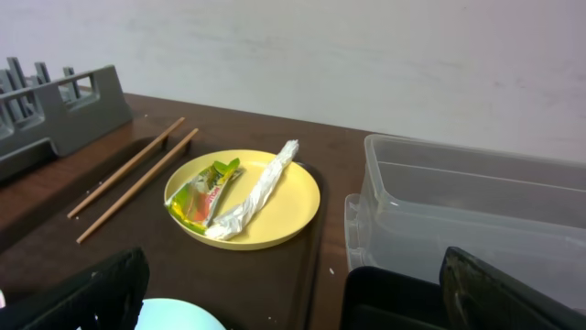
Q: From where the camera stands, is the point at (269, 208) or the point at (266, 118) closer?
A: The point at (269, 208), I think.
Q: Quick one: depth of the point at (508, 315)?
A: I'd say 6.3 cm.
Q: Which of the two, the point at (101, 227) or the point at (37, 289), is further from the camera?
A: The point at (101, 227) is deeper.
